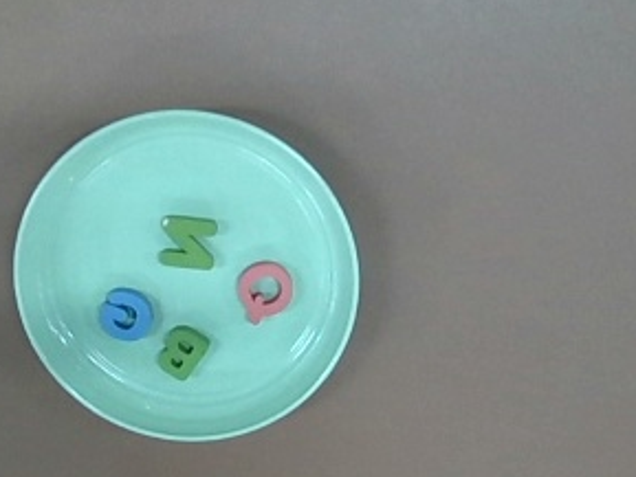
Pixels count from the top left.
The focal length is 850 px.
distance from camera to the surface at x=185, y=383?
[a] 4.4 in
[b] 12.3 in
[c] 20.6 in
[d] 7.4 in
c

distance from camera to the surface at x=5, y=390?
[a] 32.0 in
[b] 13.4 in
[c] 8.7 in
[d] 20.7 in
d

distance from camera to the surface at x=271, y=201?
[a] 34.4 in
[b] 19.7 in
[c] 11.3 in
b

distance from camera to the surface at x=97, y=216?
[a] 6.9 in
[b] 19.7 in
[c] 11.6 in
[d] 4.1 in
b

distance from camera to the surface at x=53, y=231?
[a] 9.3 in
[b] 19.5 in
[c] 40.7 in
b

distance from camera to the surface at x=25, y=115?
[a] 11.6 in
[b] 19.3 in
b

